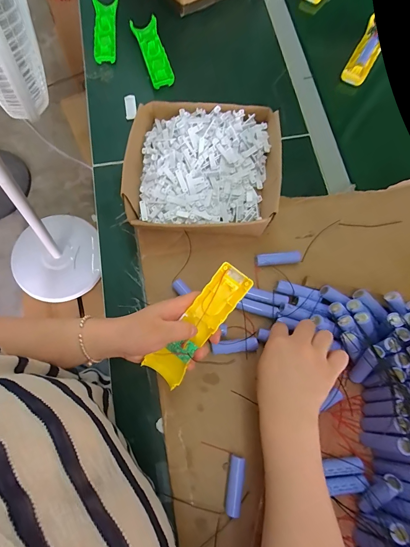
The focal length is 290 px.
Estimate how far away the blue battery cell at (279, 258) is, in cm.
46.3
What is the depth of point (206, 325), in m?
0.345
